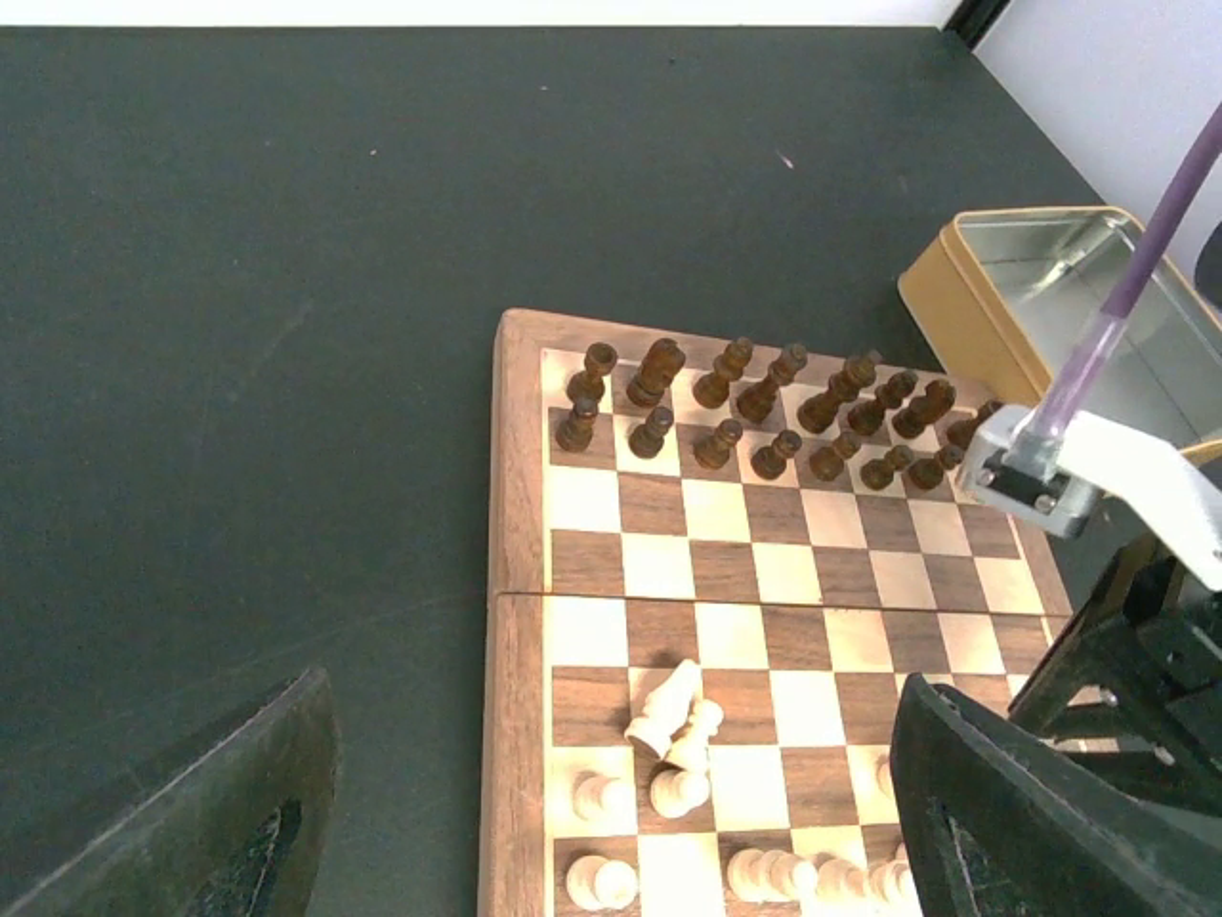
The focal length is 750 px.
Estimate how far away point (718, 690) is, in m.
0.299
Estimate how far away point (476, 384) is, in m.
0.363
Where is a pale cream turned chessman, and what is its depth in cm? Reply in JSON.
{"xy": [663, 711], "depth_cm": 27.4}
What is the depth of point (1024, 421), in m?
0.239
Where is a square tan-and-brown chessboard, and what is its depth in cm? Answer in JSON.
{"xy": [808, 591], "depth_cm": 33.3}
